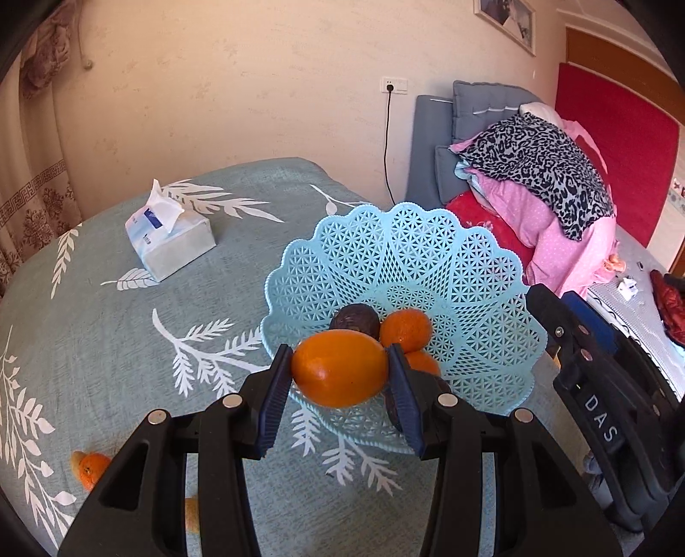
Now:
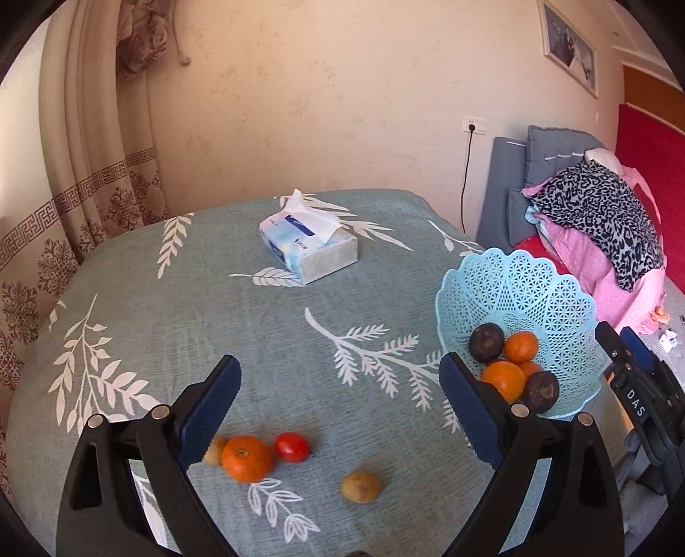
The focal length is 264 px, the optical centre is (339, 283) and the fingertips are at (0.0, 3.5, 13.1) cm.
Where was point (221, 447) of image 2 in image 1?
[79, 464]
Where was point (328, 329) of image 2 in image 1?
[171, 330]
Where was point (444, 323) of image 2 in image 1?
[287, 310]
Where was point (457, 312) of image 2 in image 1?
[315, 294]
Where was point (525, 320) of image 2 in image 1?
[421, 292]
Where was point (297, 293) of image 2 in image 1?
[150, 293]
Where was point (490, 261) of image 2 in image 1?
[361, 222]
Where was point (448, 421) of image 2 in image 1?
[298, 440]
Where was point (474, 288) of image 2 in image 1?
[341, 258]
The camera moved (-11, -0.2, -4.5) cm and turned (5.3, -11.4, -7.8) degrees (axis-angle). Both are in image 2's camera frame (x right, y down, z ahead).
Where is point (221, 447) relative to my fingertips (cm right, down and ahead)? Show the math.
In image 1: (79, 464)
Lens distortion: too large to triangulate
Depth ~ 16.2 cm
Right of the camera ~ -9.2 cm
Down from the camera ~ 12.8 cm
Offset = (right, down, depth) - fingertips = (-9.2, 12.8, 16.2) - (0.0, 3.5, 13.1) = (-9.2, 9.3, 3.1) cm
Would the fingertips close on that exact spot? no
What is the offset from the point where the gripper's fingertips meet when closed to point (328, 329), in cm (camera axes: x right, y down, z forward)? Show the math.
In image 1: (171, 330)
Lens distortion: too large to triangulate
Depth ~ 28.2 cm
Right of the camera = (x - centre x) * depth / focal length = (328 - 339) * 28.2 / 264 = -1.2 cm
Down from the camera = (y - centre y) * depth / focal length = (329 - 283) * 28.2 / 264 = 4.9 cm
Offset = (right, down, depth) - fingertips = (-1.2, 4.9, 28.2) - (0.0, 3.5, 13.1) = (-1.2, 1.4, 15.1) cm
Would the fingertips close on that exact spot? no
